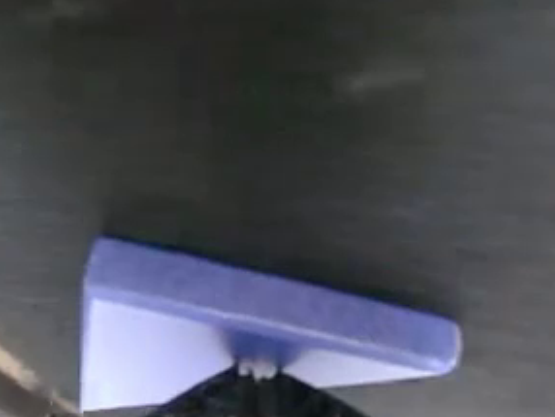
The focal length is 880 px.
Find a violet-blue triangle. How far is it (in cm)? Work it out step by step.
Pixel: (220, 324)
Edges: (82, 323), (457, 323)
Span in pixels = 457 - 82 = 375 px
Real span ~ 4.6 cm
Distance from the camera = focal length * real span / span in pixels = 880 * 4.6 / 375 = 10.8 cm
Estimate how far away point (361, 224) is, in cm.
9.2
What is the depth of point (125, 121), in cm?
8.2
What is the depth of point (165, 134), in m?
0.083
